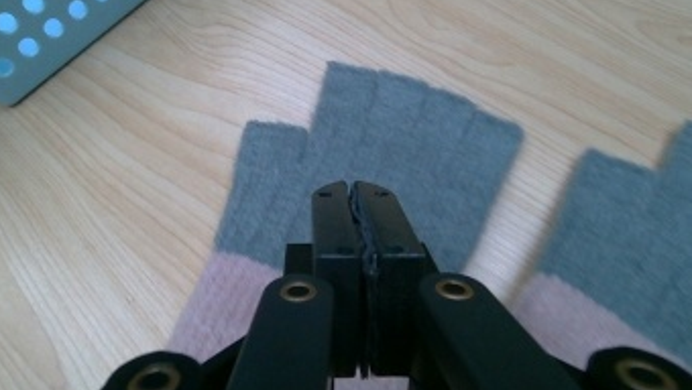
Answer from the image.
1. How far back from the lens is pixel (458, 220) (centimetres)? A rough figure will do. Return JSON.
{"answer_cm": 19}
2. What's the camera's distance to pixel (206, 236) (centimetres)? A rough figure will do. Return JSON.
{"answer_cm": 18}
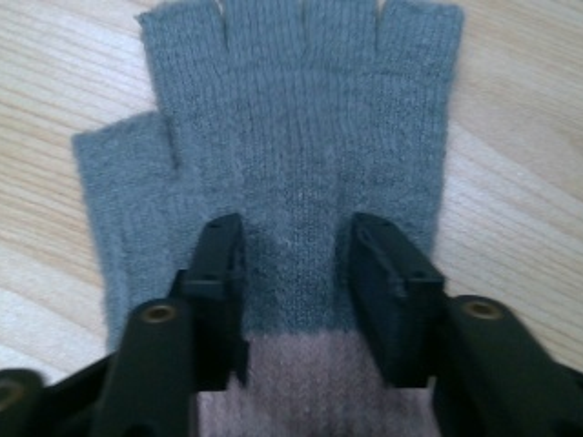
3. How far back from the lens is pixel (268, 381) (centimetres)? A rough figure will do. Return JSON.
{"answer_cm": 10}
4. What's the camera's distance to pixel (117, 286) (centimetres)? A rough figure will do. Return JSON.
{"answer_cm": 10}
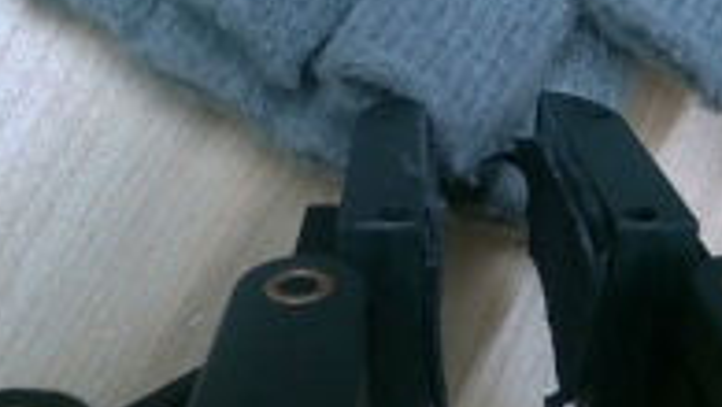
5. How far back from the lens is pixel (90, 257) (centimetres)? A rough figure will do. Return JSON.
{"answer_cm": 11}
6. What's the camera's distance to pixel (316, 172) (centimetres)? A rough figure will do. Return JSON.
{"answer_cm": 12}
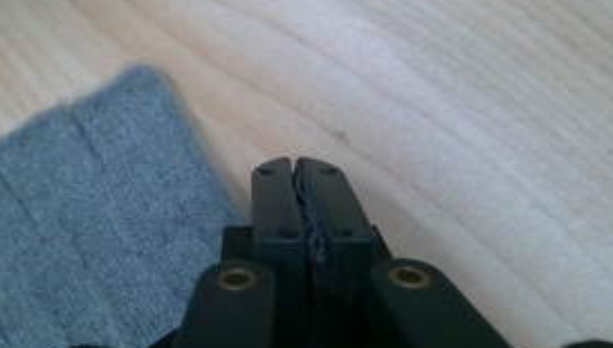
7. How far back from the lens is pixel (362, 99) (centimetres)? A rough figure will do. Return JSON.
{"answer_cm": 12}
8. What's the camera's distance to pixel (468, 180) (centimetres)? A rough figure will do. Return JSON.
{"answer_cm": 12}
